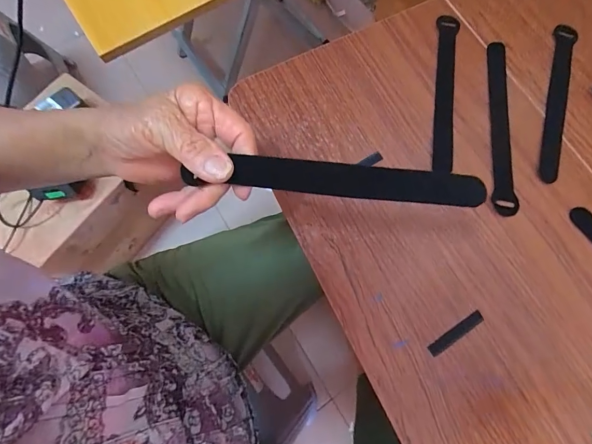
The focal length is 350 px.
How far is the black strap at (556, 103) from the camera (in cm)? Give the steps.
Opposite edges: (566, 25), (549, 183)
Physical span: about 17.2 cm
Span in the image = sqrt((566 - 549)^2 + (183 - 25)^2) = 159 px
Distance from the camera = focal length * physical span / span in the image = 350 * 17.2 / 159 = 37.9 cm
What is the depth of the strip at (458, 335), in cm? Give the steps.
Opposite edges: (430, 353), (481, 314)
Physical span: about 5.4 cm
Span in the image = sqrt((481 - 430)^2 + (353 - 314)^2) = 64 px
Distance from the camera = focal length * physical span / span in the image = 350 * 5.4 / 64 = 29.5 cm
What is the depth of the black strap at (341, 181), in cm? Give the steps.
Opposite edges: (233, 171), (486, 193)
Physical span: about 16.1 cm
Span in the image = sqrt((486 - 233)^2 + (193 - 171)^2) = 254 px
Distance from the camera = focal length * physical span / span in the image = 350 * 16.1 / 254 = 22.2 cm
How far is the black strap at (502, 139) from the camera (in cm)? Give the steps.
Opposite edges: (491, 42), (506, 217)
Physical span: about 18.5 cm
Span in the image = sqrt((506 - 491)^2 + (217 - 42)^2) = 176 px
Distance from the camera = focal length * physical span / span in the image = 350 * 18.5 / 176 = 36.8 cm
